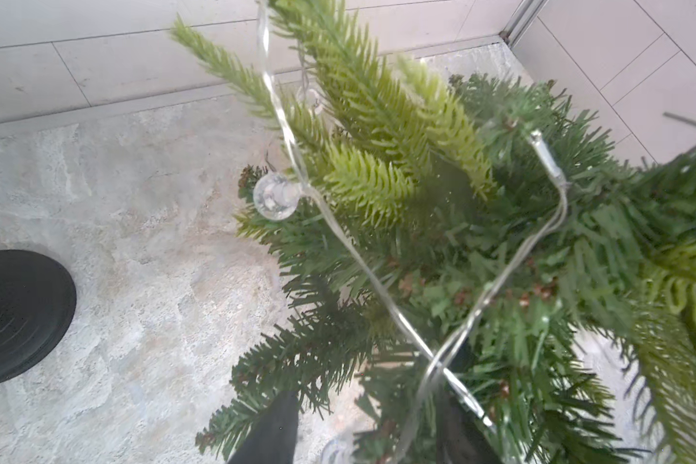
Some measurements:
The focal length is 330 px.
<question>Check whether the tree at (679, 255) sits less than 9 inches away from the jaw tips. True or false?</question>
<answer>true</answer>
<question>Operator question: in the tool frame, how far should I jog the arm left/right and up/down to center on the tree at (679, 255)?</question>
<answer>right: 3.5 inches; up: 1.4 inches</answer>
